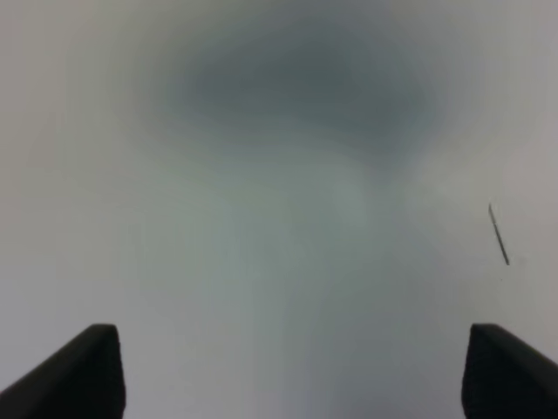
Query: Say how much deeper the point at column 329, row 389 sits than the point at column 429, row 21. Answer in metres.
Result: 0.063 m
Query: Judge whether the point at column 178, row 160 lies more than 0.63 m away from the camera.
Result: No
Query: What's the depth to the point at column 406, row 139? Answer in metres.
Result: 0.279 m
Query: Say whether the point at column 491, row 17 sits closer to the lens than the point at column 85, row 182 does.
Result: Yes
